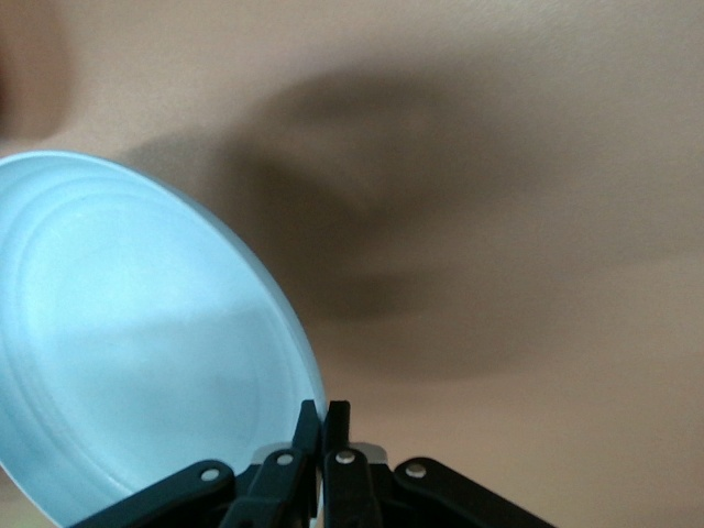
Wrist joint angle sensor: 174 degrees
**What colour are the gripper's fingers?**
The gripper's fingers are black.

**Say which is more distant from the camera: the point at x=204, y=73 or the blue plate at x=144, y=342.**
point at x=204, y=73

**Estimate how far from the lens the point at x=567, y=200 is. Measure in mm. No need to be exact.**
220

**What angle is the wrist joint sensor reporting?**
174 degrees

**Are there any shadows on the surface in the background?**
Yes, there are dark, blurry shadows on it.

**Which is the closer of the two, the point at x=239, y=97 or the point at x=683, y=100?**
point at x=683, y=100

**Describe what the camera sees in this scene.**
A black gripper at the bottom of the view has its fingers closed at the edge of a round, light blue dish that looks like a plate or shallow bowl. Behind it is a plain beige surface with soft, dark shadows across it.

